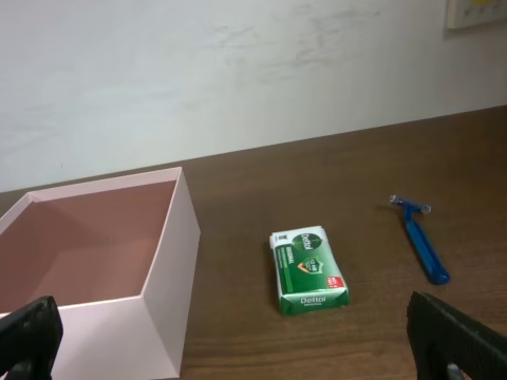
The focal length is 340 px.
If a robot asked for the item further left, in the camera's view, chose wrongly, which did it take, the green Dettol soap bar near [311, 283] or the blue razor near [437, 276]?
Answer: The blue razor.
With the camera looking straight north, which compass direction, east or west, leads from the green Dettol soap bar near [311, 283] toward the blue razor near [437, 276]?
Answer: East.
